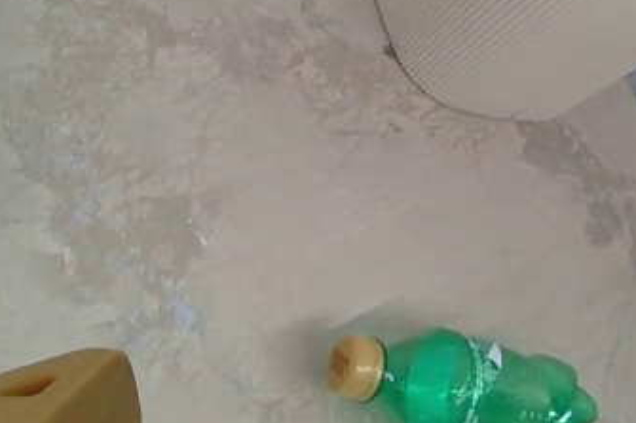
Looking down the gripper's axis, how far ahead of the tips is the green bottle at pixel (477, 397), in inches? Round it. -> 8
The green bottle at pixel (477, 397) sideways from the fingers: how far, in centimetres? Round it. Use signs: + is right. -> 4
